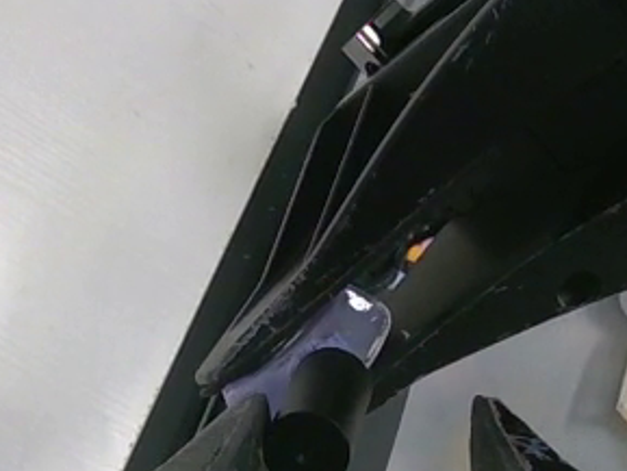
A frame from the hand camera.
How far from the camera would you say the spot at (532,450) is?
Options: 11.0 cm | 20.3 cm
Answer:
11.0 cm
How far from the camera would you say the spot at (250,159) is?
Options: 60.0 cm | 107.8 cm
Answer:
60.0 cm
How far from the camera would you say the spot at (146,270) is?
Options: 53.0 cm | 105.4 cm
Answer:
53.0 cm
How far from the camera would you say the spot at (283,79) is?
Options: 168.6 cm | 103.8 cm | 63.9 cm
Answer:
63.9 cm
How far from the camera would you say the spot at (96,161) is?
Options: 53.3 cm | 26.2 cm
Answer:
53.3 cm
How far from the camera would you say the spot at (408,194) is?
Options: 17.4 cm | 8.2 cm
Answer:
17.4 cm
